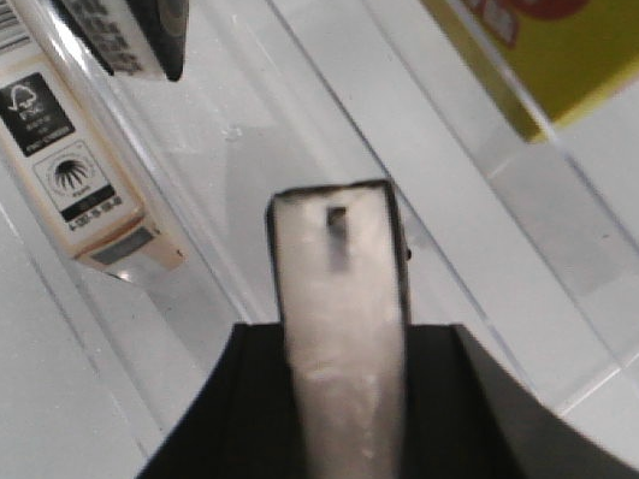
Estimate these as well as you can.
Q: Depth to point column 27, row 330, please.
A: 241 mm
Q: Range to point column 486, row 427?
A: 87 mm
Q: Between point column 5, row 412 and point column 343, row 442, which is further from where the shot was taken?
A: Point column 5, row 412
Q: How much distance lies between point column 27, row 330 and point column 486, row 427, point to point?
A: 208 mm
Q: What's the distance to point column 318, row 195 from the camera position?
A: 93 mm
